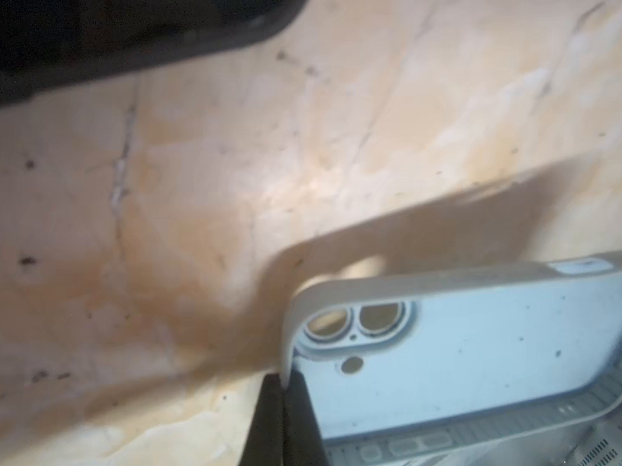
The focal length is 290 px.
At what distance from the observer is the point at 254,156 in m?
0.066

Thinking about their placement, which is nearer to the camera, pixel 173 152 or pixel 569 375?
pixel 173 152

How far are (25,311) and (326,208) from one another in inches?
2.93

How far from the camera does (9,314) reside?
56 millimetres

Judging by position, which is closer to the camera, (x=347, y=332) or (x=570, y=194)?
(x=347, y=332)

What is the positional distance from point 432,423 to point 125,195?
0.135 metres

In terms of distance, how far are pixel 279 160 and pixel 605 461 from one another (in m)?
0.692

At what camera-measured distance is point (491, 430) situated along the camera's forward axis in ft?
0.422

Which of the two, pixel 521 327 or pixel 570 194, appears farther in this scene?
pixel 570 194

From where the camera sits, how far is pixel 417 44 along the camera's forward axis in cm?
7.3

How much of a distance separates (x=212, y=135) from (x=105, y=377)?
0.223 feet

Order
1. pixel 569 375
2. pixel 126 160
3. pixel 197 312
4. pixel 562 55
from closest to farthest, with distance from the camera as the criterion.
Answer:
pixel 126 160, pixel 197 312, pixel 562 55, pixel 569 375

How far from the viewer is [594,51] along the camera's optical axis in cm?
10.6

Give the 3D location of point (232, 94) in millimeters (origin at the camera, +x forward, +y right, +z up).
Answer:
(58, -16, 27)

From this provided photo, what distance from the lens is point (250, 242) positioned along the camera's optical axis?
76 millimetres

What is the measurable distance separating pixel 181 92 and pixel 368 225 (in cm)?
6.4

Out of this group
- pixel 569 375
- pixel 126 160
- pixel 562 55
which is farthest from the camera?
pixel 569 375

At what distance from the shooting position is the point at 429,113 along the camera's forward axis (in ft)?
0.279

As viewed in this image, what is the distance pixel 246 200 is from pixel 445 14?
6.4 cm

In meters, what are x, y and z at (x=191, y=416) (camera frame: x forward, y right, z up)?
(0.097, -0.041, -0.059)

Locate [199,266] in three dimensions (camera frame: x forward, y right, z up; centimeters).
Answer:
(7.2, -2.9, -0.8)

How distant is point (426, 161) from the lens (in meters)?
0.093

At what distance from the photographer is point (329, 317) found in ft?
0.313
